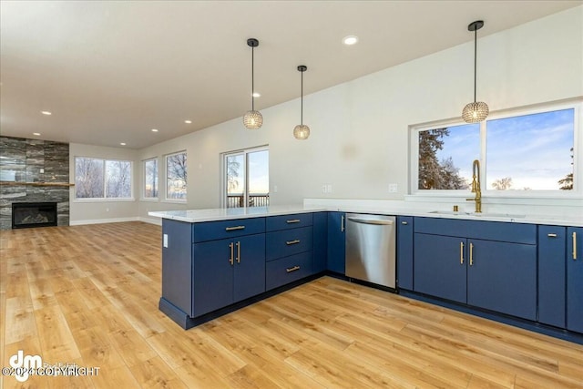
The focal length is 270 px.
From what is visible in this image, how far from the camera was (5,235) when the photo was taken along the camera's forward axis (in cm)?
679

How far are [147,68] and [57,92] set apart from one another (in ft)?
6.57

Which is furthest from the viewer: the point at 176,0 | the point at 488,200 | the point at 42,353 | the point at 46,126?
the point at 46,126

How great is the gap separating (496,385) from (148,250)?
201 inches

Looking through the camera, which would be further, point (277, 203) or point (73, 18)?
point (277, 203)

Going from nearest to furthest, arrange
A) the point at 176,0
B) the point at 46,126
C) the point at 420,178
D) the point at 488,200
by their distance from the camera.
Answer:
the point at 176,0, the point at 488,200, the point at 420,178, the point at 46,126

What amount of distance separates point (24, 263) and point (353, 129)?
5.28 metres

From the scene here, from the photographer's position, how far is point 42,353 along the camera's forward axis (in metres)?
1.82

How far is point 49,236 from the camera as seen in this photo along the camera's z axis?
21.7 feet

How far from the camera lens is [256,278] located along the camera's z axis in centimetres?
266

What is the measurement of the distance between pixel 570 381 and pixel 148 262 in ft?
15.0

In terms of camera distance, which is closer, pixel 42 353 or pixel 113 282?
pixel 42 353

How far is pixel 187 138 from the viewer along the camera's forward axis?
7.34 meters

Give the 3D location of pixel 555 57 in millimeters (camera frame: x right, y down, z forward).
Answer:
(2375, -1231, 2445)

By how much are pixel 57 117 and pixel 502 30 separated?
7.69 meters

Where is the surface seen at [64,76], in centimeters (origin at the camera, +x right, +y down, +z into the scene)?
(-308, -161, 368)

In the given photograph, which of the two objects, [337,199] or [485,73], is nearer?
[485,73]

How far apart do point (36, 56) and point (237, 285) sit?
11.6 feet

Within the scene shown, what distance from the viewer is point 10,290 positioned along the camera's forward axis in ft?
9.71

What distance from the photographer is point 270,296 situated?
9.34ft

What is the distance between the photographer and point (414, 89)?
10.8 ft

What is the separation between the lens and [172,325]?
2.24m

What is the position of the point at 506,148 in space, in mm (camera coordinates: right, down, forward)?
(2227, -480, 2807)
